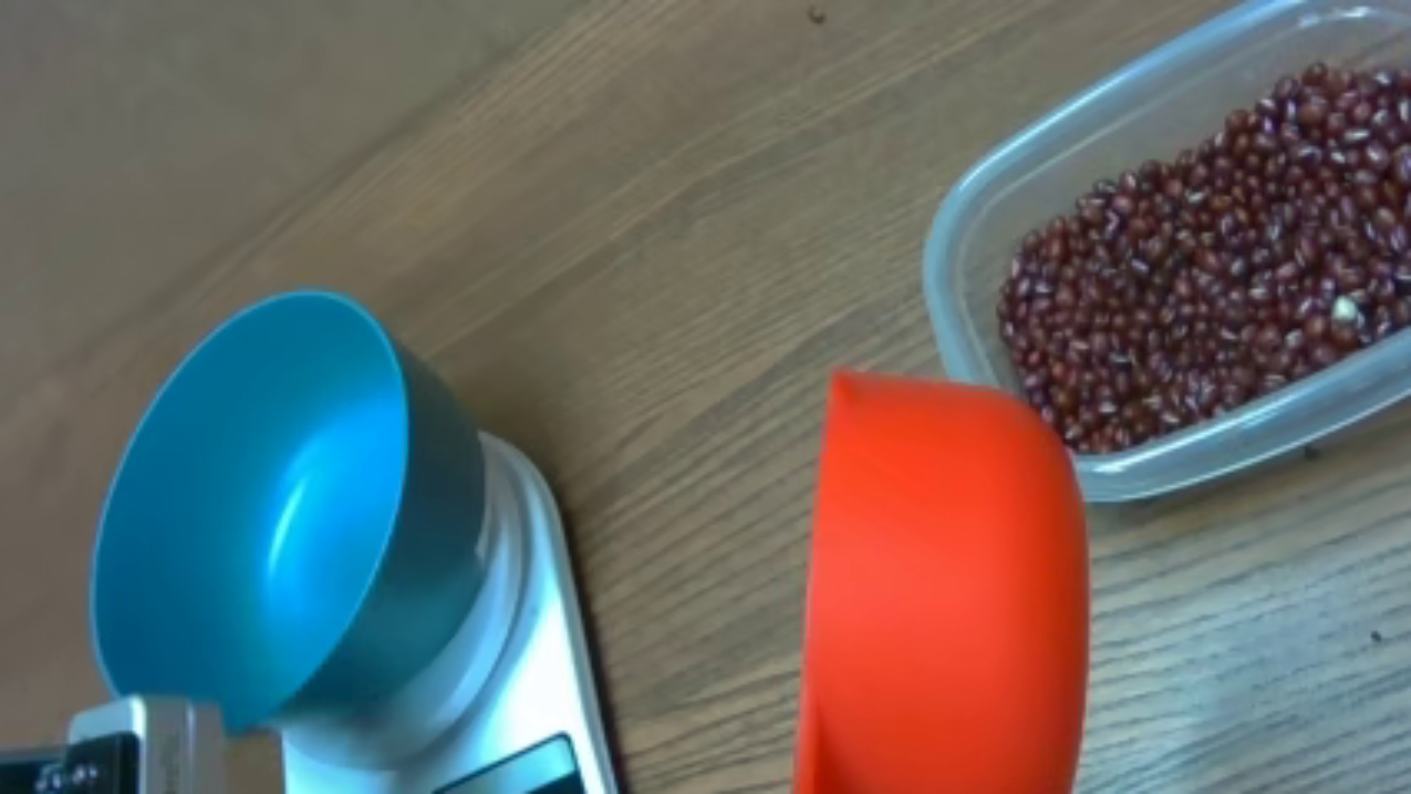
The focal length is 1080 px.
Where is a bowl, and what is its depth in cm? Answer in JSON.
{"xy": [283, 573], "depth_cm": 45.2}
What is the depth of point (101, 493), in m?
0.613
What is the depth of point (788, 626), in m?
0.386
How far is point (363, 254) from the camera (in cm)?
56.7
